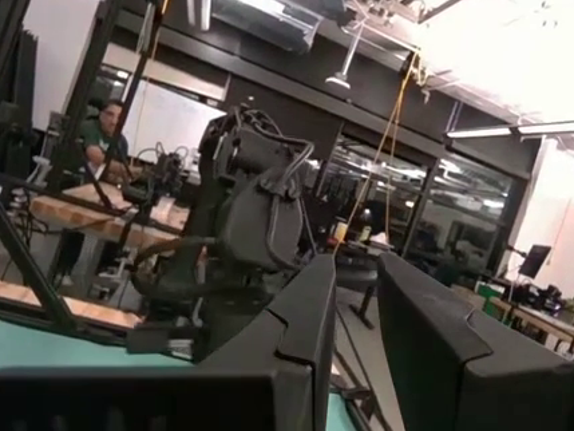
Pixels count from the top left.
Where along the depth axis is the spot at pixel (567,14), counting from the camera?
305.6 centimetres
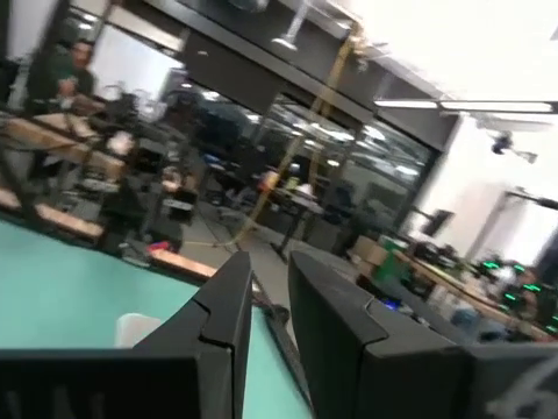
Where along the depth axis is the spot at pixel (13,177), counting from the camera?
63.3 centimetres
